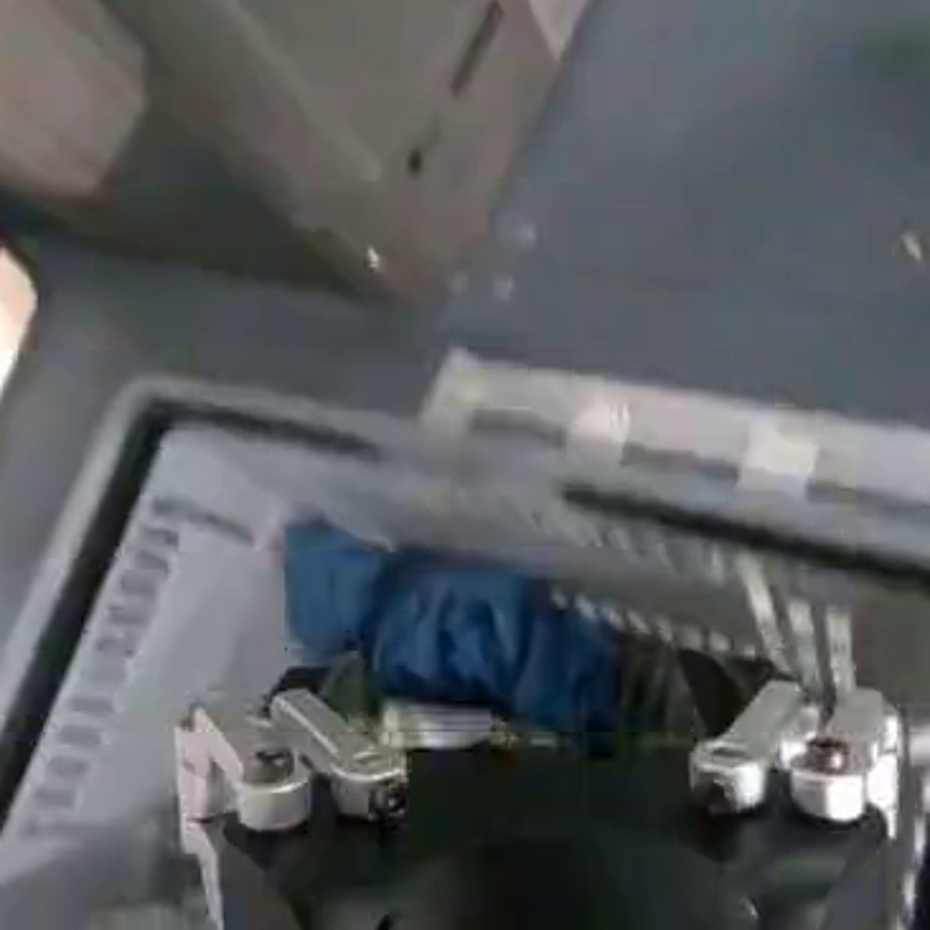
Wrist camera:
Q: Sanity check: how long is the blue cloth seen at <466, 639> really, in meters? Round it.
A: Roughly 0.21 meters.
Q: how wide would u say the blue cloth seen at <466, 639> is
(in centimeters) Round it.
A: Roughly 8 centimeters.
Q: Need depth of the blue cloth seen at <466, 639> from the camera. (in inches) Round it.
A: Roughly 18 inches.
